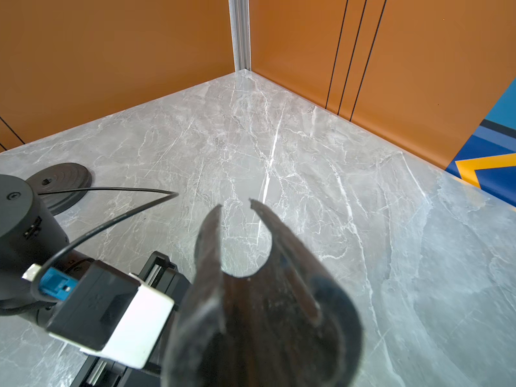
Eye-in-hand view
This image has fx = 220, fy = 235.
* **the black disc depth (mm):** 374
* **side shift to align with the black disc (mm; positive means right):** -319
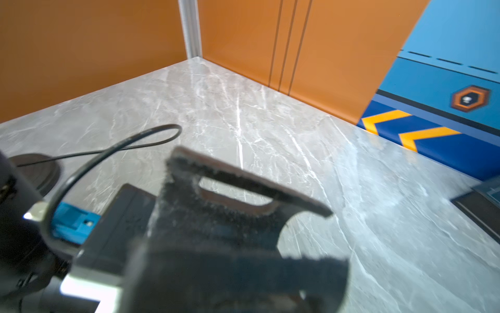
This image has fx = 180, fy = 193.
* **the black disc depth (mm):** 273
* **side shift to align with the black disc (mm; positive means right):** -317
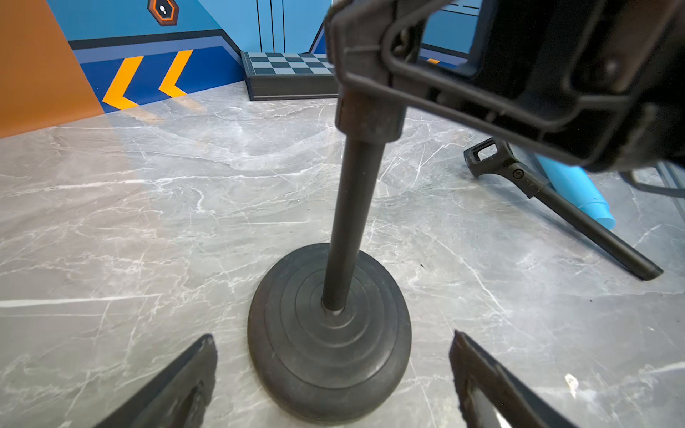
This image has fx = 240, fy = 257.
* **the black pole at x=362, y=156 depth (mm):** 90
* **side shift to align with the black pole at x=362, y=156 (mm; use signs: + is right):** 10
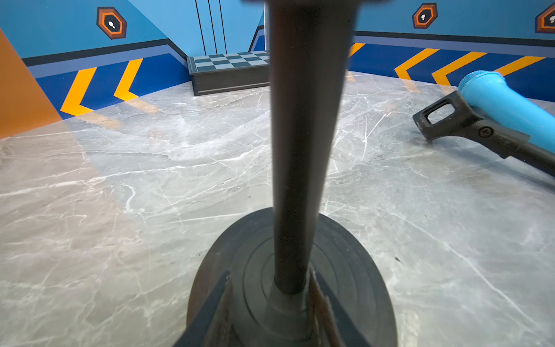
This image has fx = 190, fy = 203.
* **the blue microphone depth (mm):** 287
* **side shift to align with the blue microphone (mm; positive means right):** 318
